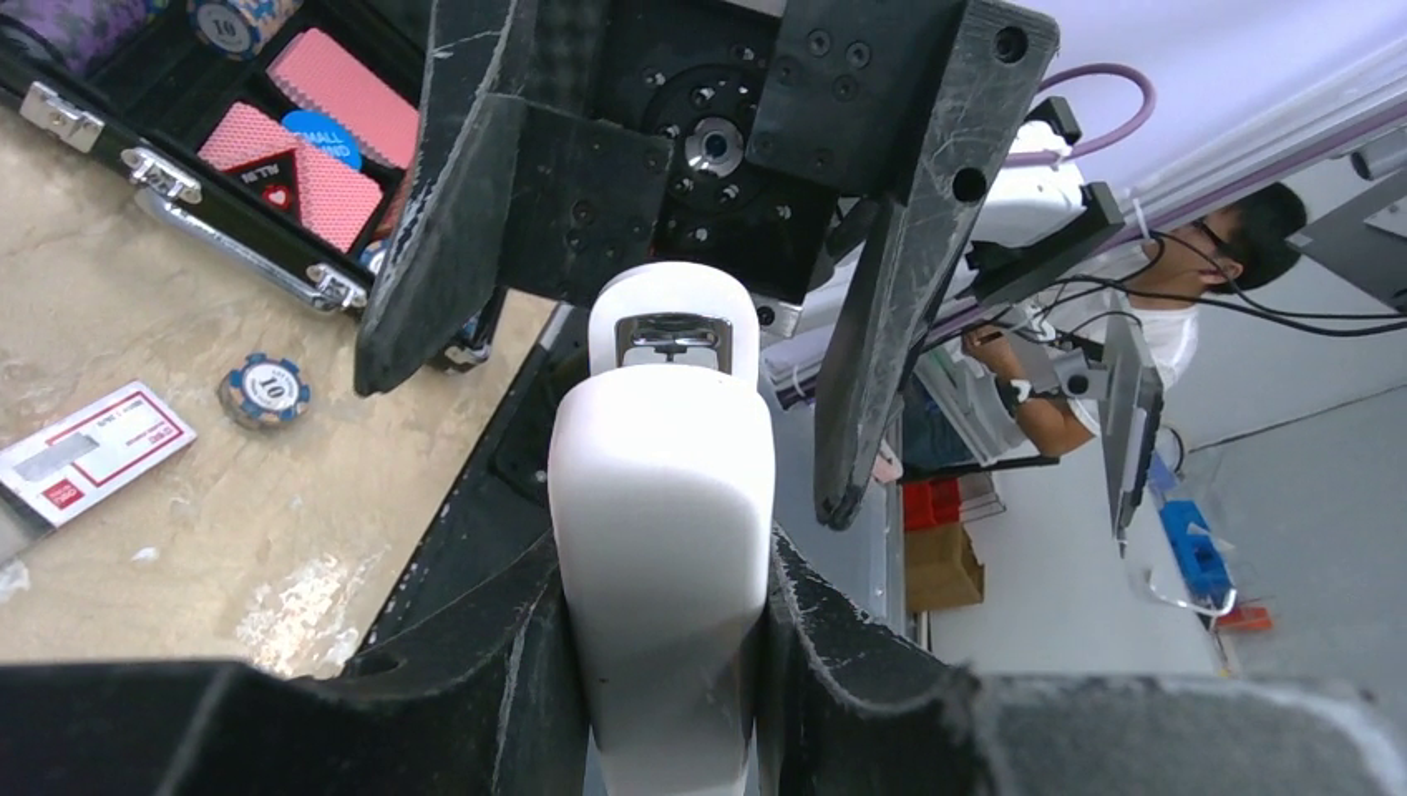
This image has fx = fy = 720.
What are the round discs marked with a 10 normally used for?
Betting in games like poker
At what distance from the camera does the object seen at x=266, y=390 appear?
376 mm
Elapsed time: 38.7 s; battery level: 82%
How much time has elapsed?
The elapsed time is 38.7 s.
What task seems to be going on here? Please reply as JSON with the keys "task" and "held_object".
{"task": "gripping an object near a table", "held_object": "smooth white object with a shiny metal part"}
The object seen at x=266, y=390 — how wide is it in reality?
42 mm
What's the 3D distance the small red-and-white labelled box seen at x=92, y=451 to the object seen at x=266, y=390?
81 mm
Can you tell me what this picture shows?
A black robotic gripper holds a white object above a table with an open case of game pieces, while a person in a white shirt is visible in the background.
